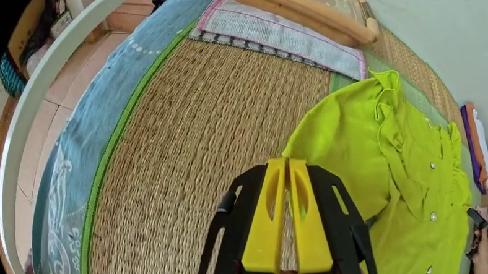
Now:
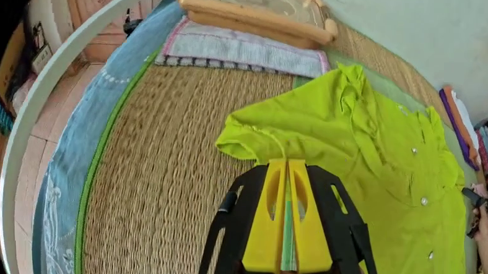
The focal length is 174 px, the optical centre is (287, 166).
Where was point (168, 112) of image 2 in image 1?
[201, 92]
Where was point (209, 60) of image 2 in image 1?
[248, 42]
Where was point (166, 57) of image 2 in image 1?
[202, 32]
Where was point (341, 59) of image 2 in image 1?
[377, 61]
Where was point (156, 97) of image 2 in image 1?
[189, 74]
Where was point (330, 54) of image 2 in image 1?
[367, 54]
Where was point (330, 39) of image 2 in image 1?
[372, 39]
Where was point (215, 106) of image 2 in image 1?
[252, 92]
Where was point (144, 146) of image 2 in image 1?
[172, 125]
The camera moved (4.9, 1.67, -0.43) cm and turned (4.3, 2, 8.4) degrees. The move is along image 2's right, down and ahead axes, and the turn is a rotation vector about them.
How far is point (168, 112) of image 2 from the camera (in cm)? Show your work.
Match in image 1: (201, 92)
Lens distortion: too large to triangulate
Depth ≈ 27.8 cm
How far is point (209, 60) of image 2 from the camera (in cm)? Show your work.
Match in image 1: (248, 42)
Lens distortion: too large to triangulate
Depth ≈ 34.0 cm
